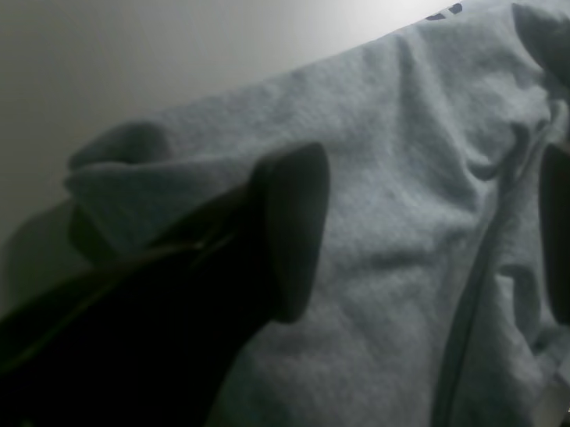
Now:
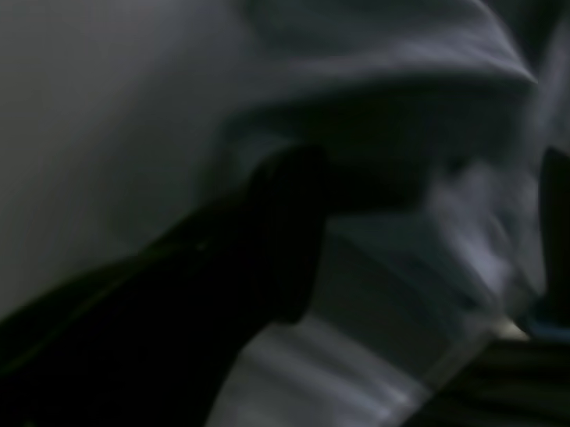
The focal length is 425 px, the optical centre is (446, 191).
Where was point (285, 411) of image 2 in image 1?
out of view
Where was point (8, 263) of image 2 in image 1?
out of view
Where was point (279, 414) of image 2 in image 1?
out of view
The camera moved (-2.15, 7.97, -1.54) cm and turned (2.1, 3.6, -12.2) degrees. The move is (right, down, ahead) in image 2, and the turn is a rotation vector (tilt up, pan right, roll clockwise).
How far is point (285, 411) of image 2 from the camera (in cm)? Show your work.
In image 1: out of view, so can't triangulate
Depth by eye ~ 16.4 cm
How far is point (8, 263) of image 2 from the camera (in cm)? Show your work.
In image 1: out of view, so can't triangulate
Depth by eye ~ 12.3 cm
